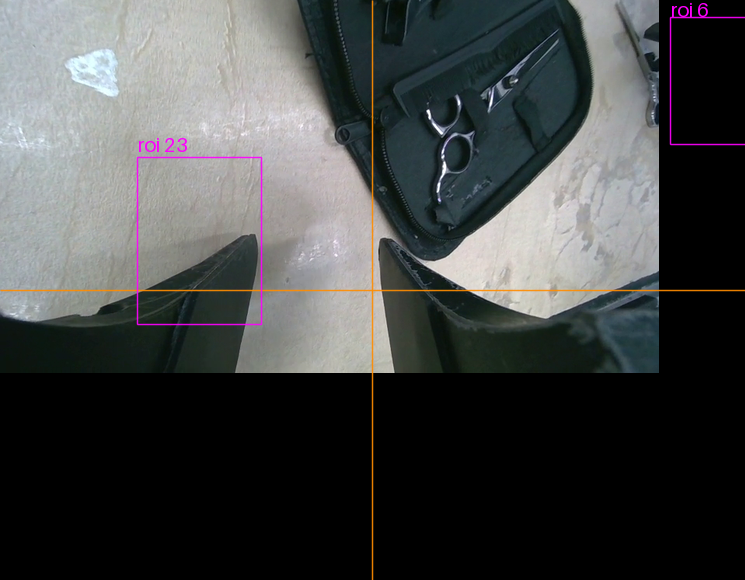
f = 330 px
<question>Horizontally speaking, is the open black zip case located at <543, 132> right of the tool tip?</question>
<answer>yes</answer>
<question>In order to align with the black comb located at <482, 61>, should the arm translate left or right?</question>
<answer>right</answer>
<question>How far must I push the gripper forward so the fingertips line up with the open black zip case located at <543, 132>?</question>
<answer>112 mm</answer>
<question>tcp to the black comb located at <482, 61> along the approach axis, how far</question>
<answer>118 mm</answer>
